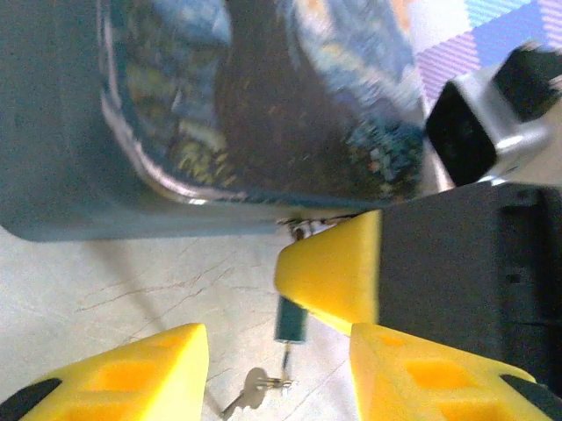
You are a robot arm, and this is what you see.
The padlock at [291, 317] and the spot at [384, 406] are 5 cm apart.
Of the key at [255, 385] and the spot at [256, 117], the lower depth value goes to the spot at [256, 117].
In terms of distance to the camera, between the spot at [346, 284] and the spot at [384, 406] the larger belongs to the spot at [346, 284].
The actual distance between the spot at [256, 117] and the spot at [40, 353] is close to 9 cm.
The depth at the padlock at [291, 317] is 11 cm.
From the lens, the spot at [320, 68] is about 10 cm away.
The depth at the spot at [409, 239] is 10 cm.
